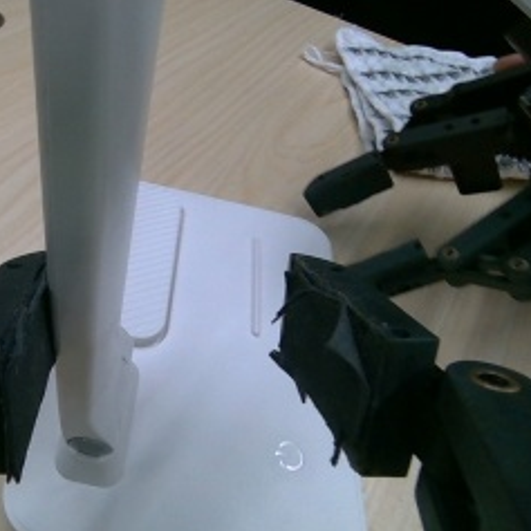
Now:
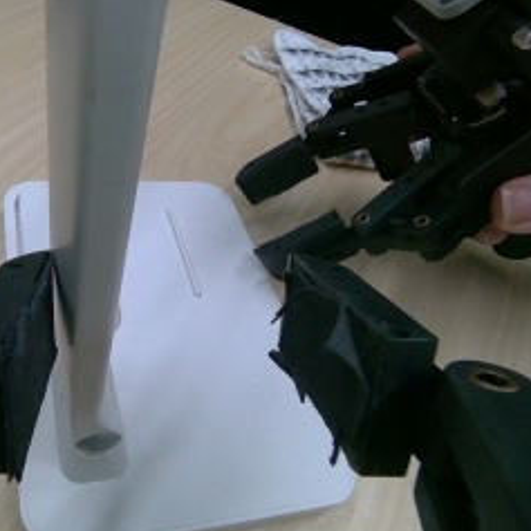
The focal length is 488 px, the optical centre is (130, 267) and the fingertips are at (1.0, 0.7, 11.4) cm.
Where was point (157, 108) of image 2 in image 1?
[214, 112]
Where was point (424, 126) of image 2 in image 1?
[522, 147]
